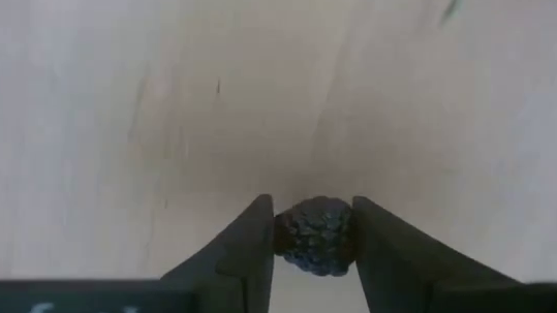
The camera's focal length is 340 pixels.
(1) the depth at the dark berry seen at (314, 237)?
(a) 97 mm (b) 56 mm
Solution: a
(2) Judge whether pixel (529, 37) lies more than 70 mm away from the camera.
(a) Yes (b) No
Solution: a
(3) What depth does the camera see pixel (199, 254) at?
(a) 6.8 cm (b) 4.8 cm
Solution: a
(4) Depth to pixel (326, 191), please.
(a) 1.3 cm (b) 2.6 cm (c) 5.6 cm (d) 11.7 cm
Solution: d
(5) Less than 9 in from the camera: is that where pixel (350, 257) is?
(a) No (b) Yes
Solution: b
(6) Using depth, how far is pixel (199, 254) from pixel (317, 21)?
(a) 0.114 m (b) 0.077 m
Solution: b
